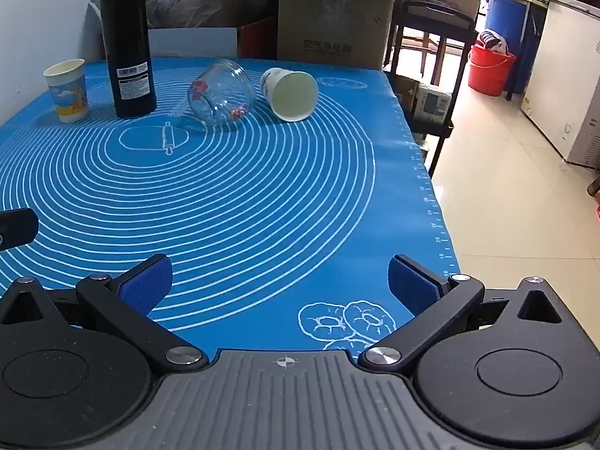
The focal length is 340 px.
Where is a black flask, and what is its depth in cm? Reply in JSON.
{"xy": [127, 50], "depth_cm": 40.7}
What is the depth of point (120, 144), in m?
0.405
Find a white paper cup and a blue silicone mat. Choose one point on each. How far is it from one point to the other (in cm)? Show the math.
White paper cup: at (289, 93), depth ≈ 44.4 cm
Blue silicone mat: at (242, 197), depth ≈ 33.4 cm
Offset in the image plane ≈ 14.0 cm
Depth offset = 44.4 - 33.4 = 11.0 cm
Distance = √(offset in the image plane² + depth offset²) = √(14.0² + 11.0²) = 17.8 cm
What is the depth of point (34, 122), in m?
0.454
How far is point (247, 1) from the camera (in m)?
0.739
